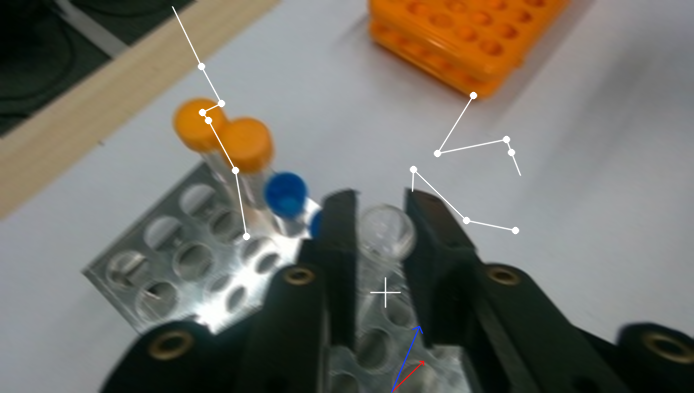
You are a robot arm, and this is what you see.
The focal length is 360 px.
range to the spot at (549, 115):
11.6 inches
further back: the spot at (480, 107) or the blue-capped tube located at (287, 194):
the spot at (480, 107)
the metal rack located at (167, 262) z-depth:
6.9 inches
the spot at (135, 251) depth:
7.0 inches
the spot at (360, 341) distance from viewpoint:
6.2 inches
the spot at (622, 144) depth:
11.1 inches
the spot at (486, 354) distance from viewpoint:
2.5 inches
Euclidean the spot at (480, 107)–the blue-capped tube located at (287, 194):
8.9 inches
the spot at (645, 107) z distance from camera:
11.7 inches
